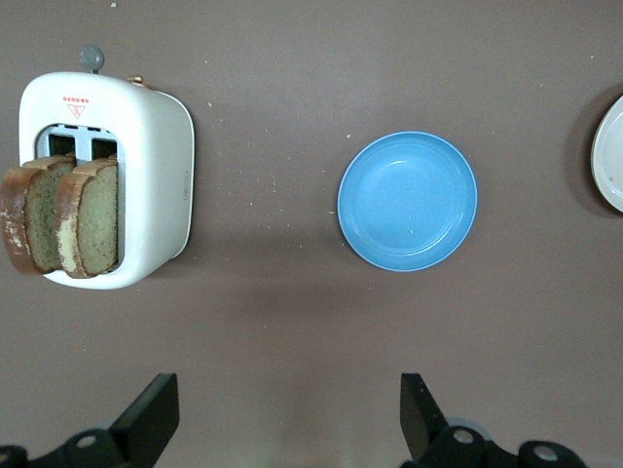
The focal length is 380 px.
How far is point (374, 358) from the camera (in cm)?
60.8
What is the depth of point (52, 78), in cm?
35.8
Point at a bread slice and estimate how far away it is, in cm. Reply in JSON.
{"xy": [29, 185], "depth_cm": 31.8}
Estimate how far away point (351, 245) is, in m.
0.540
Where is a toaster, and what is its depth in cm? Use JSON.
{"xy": [93, 116], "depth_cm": 36.4}
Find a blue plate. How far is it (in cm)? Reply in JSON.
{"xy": [407, 197], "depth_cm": 54.6}
